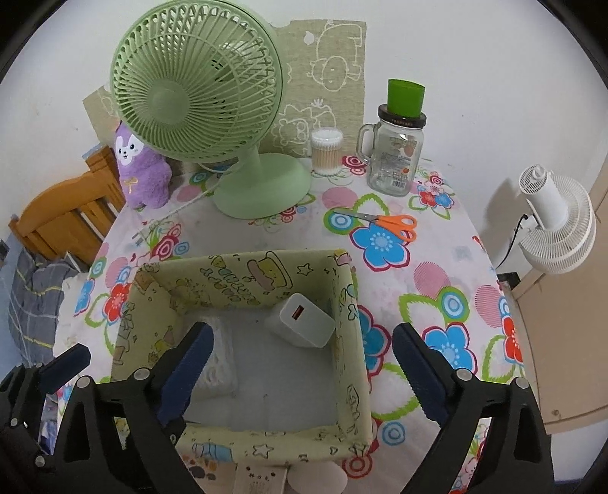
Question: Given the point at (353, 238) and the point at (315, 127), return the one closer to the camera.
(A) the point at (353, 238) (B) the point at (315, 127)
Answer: (A) the point at (353, 238)

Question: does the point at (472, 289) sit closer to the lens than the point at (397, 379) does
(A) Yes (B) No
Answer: (B) No

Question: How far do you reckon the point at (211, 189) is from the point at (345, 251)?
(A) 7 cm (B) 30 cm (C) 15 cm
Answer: (B) 30 cm

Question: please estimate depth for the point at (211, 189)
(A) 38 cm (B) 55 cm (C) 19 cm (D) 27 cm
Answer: (A) 38 cm

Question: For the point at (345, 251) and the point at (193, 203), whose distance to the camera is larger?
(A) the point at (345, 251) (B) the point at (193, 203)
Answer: (B) the point at (193, 203)

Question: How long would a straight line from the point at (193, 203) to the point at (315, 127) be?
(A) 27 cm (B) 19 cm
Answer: (A) 27 cm

